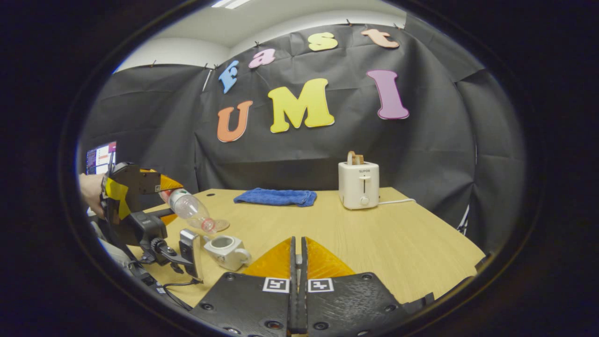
Looking at this photo, is the surface at <385, 186> farther from the camera than the surface at <403, 113>? -> Yes.
Please determine whether the surface at <216, 160> is closer to the camera than the surface at <357, 238>. -> No.
distance from camera to the surface at <215, 110>? Reply in plain English. -> Roughly 99.0 centimeters.
The surface at <224, 157> is how far from the camera? Reply in plain English. -> Depth: 92.5 centimeters.
The surface at <348, 257>: more than 40 centimeters from the lens or not? -> No.
